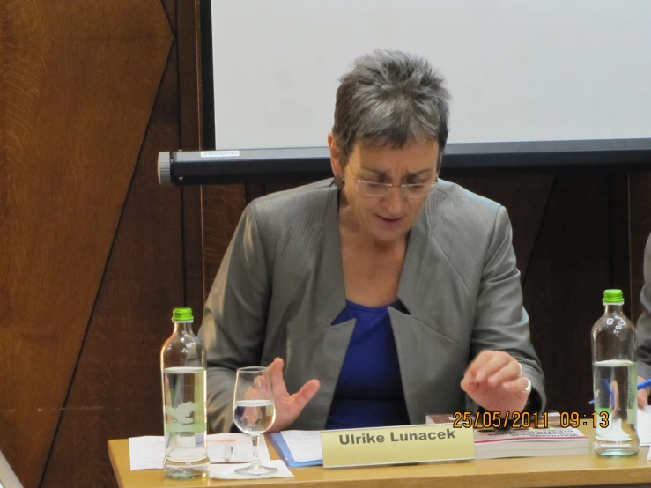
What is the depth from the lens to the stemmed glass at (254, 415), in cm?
672.3
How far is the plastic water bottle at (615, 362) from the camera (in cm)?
682.2
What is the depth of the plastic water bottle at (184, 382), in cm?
672.0
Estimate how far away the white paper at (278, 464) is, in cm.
672.8
